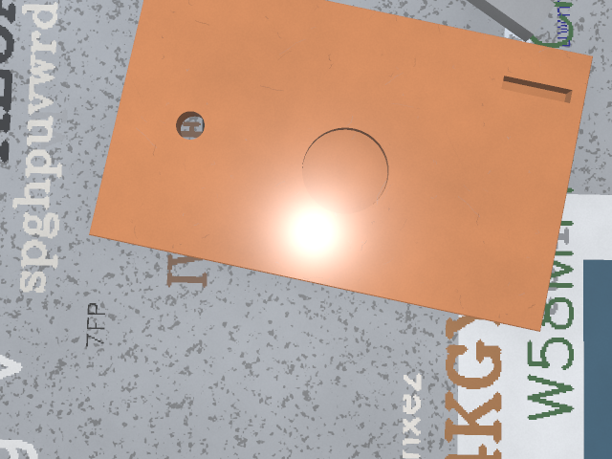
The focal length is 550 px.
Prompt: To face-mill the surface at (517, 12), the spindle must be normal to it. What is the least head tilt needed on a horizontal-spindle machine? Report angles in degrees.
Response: 90

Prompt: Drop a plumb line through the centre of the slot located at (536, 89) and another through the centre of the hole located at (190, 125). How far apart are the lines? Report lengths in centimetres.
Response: 15.8

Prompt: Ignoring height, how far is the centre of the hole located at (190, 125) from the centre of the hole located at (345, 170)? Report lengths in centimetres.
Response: 7.3

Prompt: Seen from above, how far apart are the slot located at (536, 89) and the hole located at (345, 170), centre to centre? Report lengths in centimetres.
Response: 9.4

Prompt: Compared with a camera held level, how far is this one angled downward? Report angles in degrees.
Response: 87

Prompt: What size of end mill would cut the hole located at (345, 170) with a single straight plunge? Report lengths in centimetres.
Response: 3.9

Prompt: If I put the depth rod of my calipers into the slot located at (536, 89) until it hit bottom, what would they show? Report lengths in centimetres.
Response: 0.6

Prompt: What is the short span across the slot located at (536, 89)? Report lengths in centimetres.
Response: 0.6

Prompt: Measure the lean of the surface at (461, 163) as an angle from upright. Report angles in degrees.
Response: 90

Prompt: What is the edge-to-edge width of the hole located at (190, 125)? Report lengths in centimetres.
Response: 1.3

